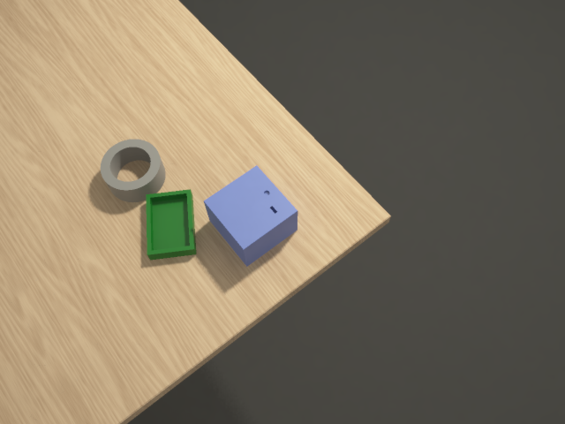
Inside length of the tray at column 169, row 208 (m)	0.107
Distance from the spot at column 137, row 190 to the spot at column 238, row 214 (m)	0.207
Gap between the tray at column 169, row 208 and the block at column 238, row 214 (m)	0.028
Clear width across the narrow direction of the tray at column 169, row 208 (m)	0.068
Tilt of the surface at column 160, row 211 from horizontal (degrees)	0
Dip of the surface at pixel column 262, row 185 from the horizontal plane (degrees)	1
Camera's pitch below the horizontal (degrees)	63
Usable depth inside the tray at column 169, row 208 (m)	0.017
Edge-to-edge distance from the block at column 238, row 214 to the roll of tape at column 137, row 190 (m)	0.120
